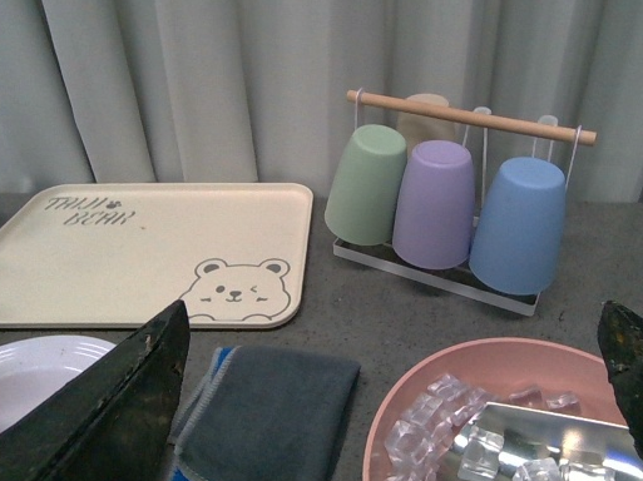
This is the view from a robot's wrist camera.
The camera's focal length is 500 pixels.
Shift needed to aim at the plate near (6,380), excluding any forward motion? No need to be exact. Use a full sentence. -> The lateral and vertical move bringing the gripper in line with the plate near (6,380) is 28 centimeters to the left and 26 centimeters down.
Along the direction of approach, how far does the plate near (6,380) lie ahead of the tips? No need to be exact. Use a full sentence. -> The axial distance from the jaws to the plate near (6,380) is 20 centimeters.
left or right to line up w/ the cup rack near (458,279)? Use a full sentence. -> Horizontally, the cup rack is offset from the gripper to the right.
Along the approach direction, how far must the gripper still advance to reach the cup rack? No need to be exact. Use a full sentence. -> The gripper's remaining advance to be level with the cup rack is 33 centimeters.
